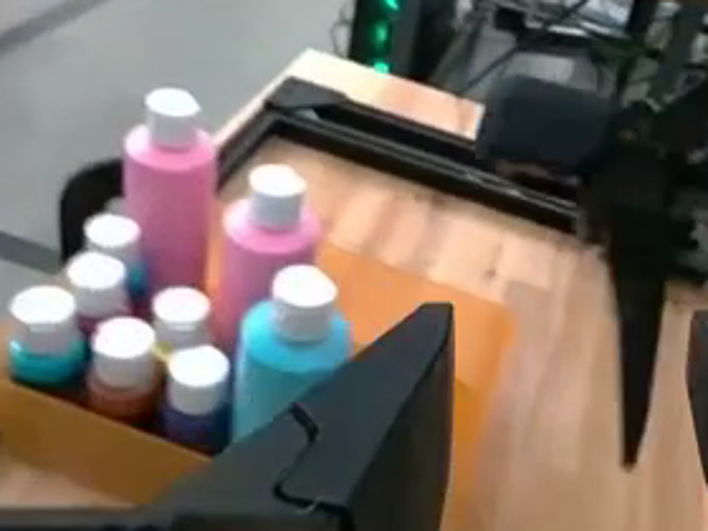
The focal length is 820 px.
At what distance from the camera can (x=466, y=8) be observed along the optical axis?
8.031 ft

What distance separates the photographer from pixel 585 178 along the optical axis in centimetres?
22.3

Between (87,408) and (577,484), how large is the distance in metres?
0.286

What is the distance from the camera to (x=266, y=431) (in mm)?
74

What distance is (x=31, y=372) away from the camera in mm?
432

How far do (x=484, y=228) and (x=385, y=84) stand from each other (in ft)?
0.805

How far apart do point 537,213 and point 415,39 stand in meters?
1.208

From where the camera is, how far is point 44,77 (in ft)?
7.685

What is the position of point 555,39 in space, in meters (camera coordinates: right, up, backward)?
(0.658, 0.742, -2.584)

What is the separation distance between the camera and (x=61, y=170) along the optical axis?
2.047m

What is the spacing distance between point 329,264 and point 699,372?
18.26 inches

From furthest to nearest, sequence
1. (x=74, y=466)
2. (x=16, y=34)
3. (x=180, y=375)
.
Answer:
(x=16, y=34)
(x=74, y=466)
(x=180, y=375)

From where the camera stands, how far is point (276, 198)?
420 millimetres

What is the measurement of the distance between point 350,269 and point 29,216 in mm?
1528

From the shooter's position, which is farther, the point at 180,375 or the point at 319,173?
the point at 319,173

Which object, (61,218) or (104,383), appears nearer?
(104,383)

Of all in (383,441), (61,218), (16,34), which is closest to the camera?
(383,441)

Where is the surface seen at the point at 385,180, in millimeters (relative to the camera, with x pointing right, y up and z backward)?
(30, 75, -731)

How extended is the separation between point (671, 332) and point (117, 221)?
0.419 meters

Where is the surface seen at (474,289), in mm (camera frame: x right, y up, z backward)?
(95, -19, -637)

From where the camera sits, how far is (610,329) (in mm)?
622

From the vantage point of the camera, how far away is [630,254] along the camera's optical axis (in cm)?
22.1
